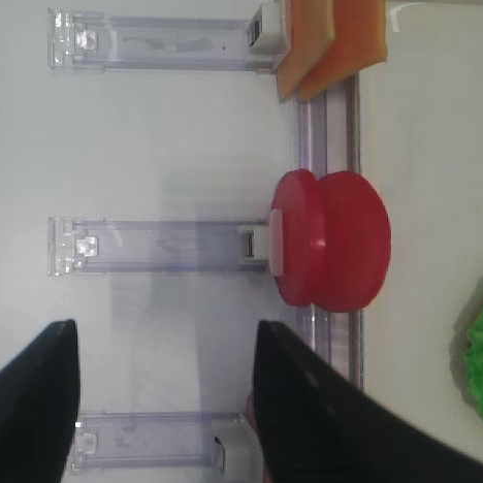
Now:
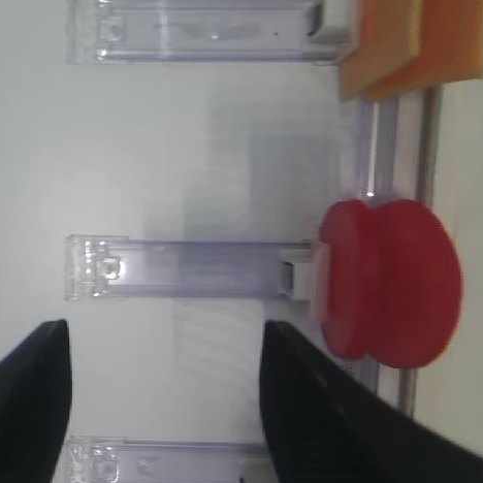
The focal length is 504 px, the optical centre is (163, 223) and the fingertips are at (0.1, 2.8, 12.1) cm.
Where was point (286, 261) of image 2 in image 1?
[245, 232]
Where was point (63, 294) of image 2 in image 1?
[46, 271]
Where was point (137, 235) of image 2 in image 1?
[113, 217]
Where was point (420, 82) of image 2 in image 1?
[341, 72]
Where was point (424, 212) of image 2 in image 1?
[359, 178]
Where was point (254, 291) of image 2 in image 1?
[218, 265]
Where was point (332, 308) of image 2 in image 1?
[287, 264]
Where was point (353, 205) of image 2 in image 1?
[301, 174]
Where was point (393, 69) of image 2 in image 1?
[319, 55]
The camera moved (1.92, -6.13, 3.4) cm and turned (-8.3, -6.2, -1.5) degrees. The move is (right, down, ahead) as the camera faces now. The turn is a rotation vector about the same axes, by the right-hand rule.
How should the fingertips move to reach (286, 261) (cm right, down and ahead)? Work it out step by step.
Match in image 1: (245, 232)
Lens distortion: small
With the camera's turn undone = (245, 232) rotated by (8.3, 6.2, 1.5) degrees = (304, 161)
Shift in y = 161 - 261 = -100 px
Pixels from centre = 161 - 223 = -62 px
Depth = (focal length · move down - pixels from centre · move ahead) / shift = (504 · (-6.13) - (-62) · 3.4) / (-100) = (-3089.52 - (-210.8)) / (-100) = -2878.72 / (-100) = 28.8 cm
Right of the camera = (x - centre x) · depth / focal length = (286 - 163) · 28.8 / 504 = 7.0 cm
Down from the camera = (y - centre y) · depth / focal length = (261 - 223) · 28.8 / 504 = 2.2 cm
From the fingertips = (right, down, depth) - fingertips = (7.0, 2.2, 28.8) - (0.1, 2.8, 12.1) = (6.9, -0.6, 16.7) cm
If I closed now, would that point be between the fingertips? no
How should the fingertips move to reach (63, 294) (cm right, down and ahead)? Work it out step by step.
Match in image 1: (46, 271)
Lens distortion: small
With the camera's turn undone = (46, 271) rotated by (8.3, 6.2, 1.5) degrees = (102, 195)
Shift in y = 195 - 294 = -99 px
Pixels from centre = 195 - 223 = -28 px
Depth = (focal length · move down - pixels from centre · move ahead) / shift = (504 · (-6.13) - (-28) · 3.4) / (-99) = (-3089.52 - (-95.2)) / (-99) = -2994.32 / (-99) = 30.2 cm
Right of the camera = (x - centre x) · depth / focal length = (63 - 163) · 30.2 / 504 = -6.0 cm
Down from the camera = (y - centre y) · depth / focal length = (294 - 223) · 30.2 / 504 = 4.3 cm
From the fingertips = (right, down, depth) - fingertips = (-6.0, 4.3, 30.2) - (0.1, 2.8, 12.1) = (-6.1, 1.5, 18.1) cm
If I closed now, would that point be between the fingertips? no
